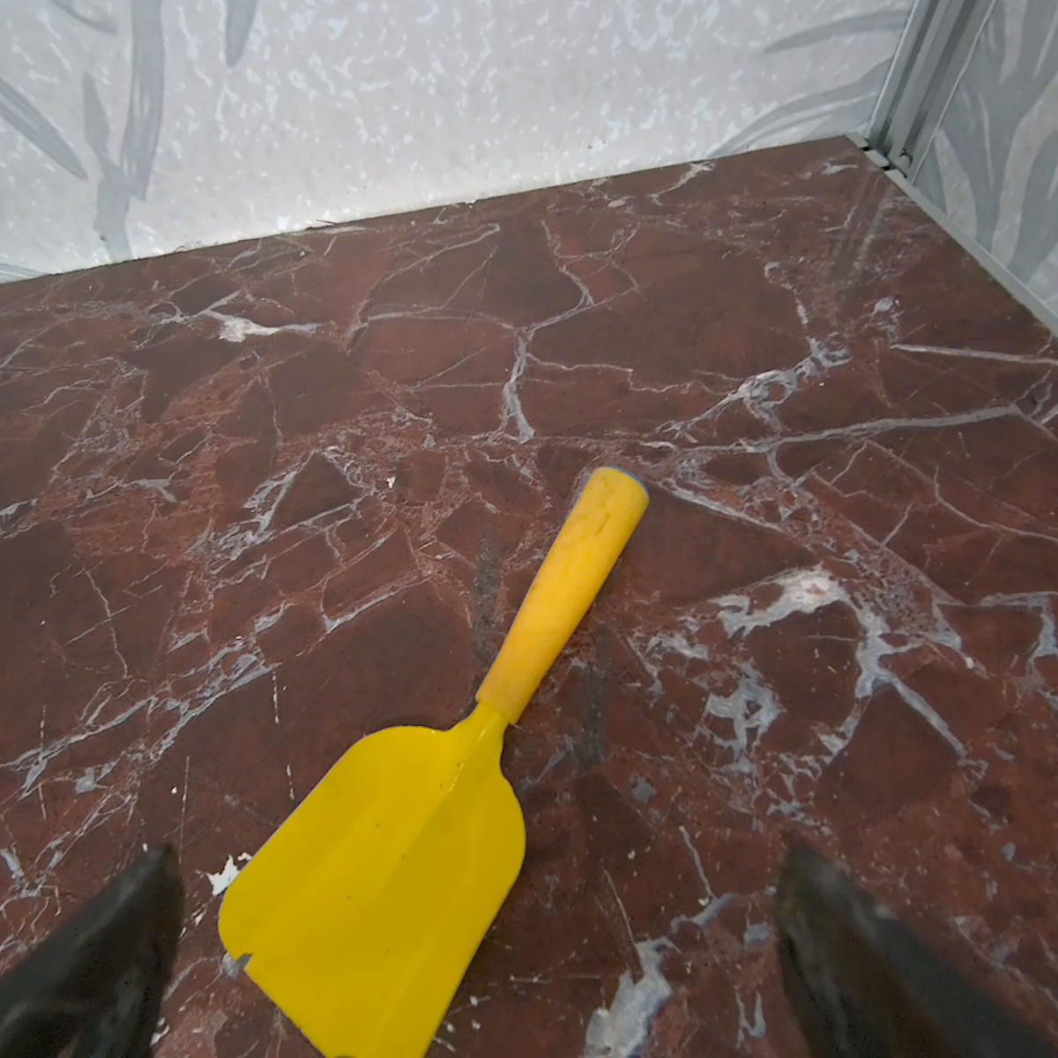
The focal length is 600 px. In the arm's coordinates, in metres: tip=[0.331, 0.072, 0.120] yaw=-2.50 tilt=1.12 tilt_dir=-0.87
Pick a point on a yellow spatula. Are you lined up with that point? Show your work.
Yellow spatula: at (408, 852)
Going straight down, the gripper lands at: (513, 944)
Error right in the image ≈ -0.031 m
Error up in the image ≈ 0.023 m
Image right, in the arm's axes = (cos(yaw), sin(yaw)) = (cos(-2.50), sin(-2.50)) = (-0.801, -0.598)
Image up, in the arm's axes = (-sin(yaw), cos(yaw)) = (0.598, -0.801)
Move = error right * image right + error up * image up = -0.031 * (-0.801, -0.598) + 0.023 * (0.598, -0.801) = (0.039, 0.000) m
New position = tip + move = (0.331, 0.072) + (0.039, 0.000) = (0.370, 0.072) m
Length of the move = sqrt(0.039^2 + 0.000^2) = 0.039 m
Lined up (within 0.02 m)? 0.039 >= 0.02, so no
